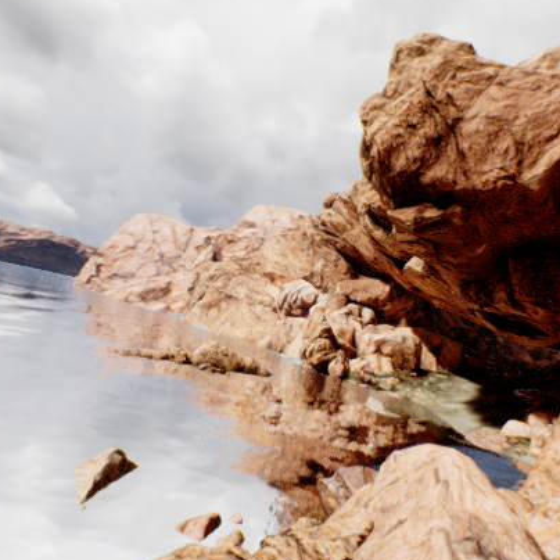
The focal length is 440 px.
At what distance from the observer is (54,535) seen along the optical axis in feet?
44.2

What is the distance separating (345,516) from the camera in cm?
1016

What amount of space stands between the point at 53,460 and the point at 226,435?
10534 mm

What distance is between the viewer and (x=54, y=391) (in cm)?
2714

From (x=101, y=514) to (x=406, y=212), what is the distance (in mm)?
33471

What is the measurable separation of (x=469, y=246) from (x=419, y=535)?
35.3m

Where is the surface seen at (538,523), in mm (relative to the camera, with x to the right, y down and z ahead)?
(5257, 4941, 9220)

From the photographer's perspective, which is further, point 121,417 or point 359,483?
point 121,417

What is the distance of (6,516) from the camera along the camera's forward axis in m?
13.9

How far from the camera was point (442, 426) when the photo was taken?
150 feet

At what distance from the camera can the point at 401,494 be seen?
934 centimetres

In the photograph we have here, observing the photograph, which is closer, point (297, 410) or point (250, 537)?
point (250, 537)

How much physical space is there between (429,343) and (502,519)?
6592 cm

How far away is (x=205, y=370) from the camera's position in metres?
45.2

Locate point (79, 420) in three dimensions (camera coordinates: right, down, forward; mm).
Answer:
(-10537, 7385, 23394)

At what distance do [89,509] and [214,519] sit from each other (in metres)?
4.29

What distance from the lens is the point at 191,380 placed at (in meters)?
39.1

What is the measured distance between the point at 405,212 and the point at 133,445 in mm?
29650

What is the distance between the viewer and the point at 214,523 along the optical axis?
15908 mm

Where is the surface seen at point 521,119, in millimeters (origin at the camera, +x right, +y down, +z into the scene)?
(18043, -11963, 33029)

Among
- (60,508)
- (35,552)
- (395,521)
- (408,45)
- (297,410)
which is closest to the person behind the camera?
(395,521)

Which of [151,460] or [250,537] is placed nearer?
[250,537]

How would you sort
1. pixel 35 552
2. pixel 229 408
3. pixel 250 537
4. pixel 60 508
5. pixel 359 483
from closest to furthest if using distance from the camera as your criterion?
pixel 35 552 → pixel 60 508 → pixel 250 537 → pixel 359 483 → pixel 229 408
